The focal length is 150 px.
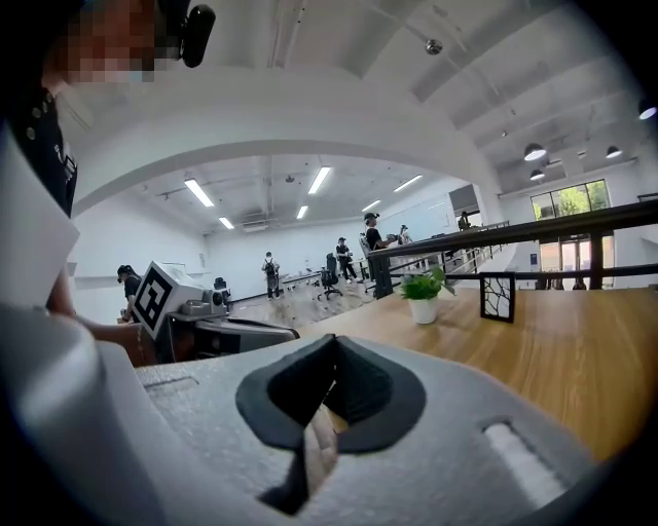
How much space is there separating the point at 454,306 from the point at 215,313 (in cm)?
72.6

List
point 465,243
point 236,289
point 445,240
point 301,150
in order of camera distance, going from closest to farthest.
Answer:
point 465,243, point 445,240, point 301,150, point 236,289

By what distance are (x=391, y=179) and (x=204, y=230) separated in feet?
22.622

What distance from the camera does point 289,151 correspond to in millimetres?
1366

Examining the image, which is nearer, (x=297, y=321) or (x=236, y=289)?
(x=297, y=321)

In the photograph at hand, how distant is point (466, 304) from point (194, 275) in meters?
6.080

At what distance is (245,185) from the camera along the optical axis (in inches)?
142.14

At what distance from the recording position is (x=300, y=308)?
351.6 cm

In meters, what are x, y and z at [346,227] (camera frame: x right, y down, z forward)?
(0.568, -1.180, 5.864)

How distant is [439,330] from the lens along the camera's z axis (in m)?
0.404

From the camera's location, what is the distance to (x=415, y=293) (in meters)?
0.479

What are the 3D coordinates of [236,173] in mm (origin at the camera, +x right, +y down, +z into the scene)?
(-2201, -1972, 3001)

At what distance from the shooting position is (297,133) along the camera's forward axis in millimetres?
1223

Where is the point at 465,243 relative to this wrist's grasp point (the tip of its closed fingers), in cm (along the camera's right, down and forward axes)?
(72.5, -13.0, 58.1)

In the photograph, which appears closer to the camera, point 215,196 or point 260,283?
point 215,196

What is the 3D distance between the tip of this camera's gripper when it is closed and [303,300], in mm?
4337

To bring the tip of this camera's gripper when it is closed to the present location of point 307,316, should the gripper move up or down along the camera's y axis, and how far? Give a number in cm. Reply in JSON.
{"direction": "down", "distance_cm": 110.6}

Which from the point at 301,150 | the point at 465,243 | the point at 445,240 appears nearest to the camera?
the point at 465,243

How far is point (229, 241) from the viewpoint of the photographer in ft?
17.397

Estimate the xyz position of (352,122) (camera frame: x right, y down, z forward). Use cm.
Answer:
(22.7, -154.6, 143.2)

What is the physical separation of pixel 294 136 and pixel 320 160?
2.575m

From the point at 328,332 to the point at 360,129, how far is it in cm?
200.8

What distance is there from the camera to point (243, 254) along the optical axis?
536.5cm

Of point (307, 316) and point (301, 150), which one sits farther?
point (307, 316)

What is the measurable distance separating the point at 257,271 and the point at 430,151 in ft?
19.592

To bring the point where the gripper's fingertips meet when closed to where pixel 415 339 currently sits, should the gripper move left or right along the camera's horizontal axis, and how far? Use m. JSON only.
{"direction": "right", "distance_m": 0.259}

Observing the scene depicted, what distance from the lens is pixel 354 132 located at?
1440 mm
